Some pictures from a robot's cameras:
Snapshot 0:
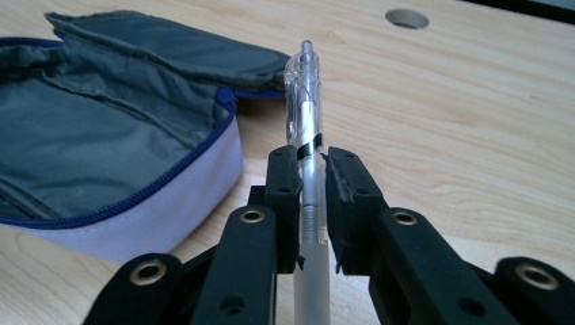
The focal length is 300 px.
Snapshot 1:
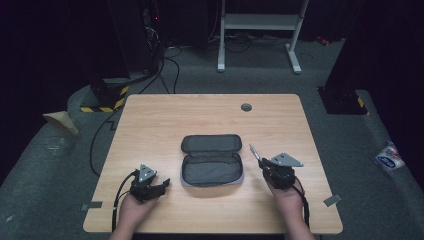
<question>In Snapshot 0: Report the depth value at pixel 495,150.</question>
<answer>Roughly 215 millimetres</answer>
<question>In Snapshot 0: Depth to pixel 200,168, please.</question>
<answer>Roughly 148 millimetres</answer>
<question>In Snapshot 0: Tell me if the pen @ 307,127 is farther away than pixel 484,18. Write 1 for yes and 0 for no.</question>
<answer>0</answer>
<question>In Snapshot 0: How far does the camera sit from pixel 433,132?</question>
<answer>Roughly 225 millimetres</answer>
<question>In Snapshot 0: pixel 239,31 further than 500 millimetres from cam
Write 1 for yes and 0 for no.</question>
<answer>0</answer>
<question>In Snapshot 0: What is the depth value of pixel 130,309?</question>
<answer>Roughly 49 millimetres</answer>
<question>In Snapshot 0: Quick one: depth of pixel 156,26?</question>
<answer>Roughly 275 millimetres</answer>
